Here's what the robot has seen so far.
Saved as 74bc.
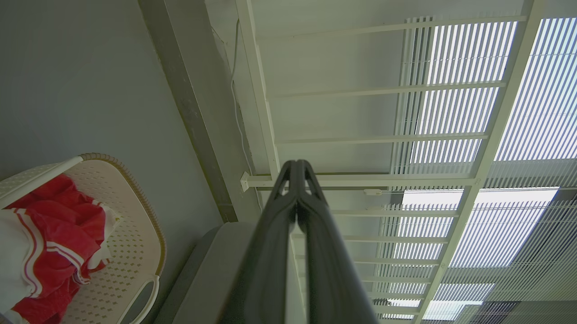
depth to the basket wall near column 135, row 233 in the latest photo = 0.417 m.
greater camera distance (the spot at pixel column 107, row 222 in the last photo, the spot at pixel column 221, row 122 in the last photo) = The spot at pixel column 221, row 122 in the last photo.
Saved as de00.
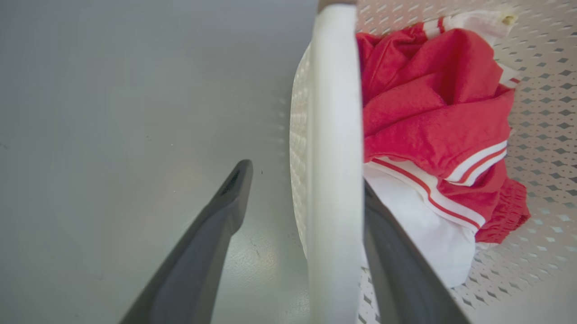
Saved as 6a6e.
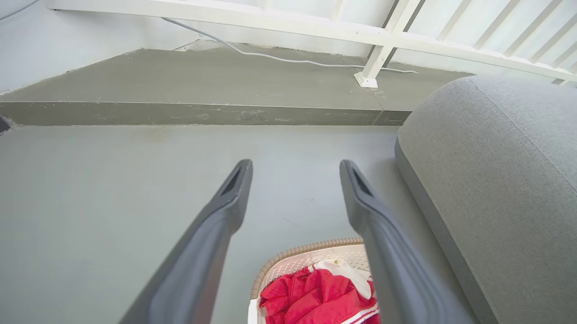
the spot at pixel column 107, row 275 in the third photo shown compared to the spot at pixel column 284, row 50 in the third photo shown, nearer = The spot at pixel column 107, row 275 in the third photo shown.
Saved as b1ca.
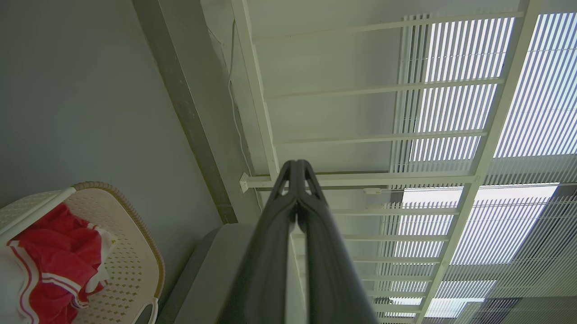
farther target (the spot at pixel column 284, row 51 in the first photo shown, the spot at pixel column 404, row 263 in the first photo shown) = The spot at pixel column 404, row 263 in the first photo shown.
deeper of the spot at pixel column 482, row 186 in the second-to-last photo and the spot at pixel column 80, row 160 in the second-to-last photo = The spot at pixel column 80, row 160 in the second-to-last photo.
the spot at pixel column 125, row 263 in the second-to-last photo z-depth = 0.372 m.
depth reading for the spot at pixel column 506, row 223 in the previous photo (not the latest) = 0.339 m.
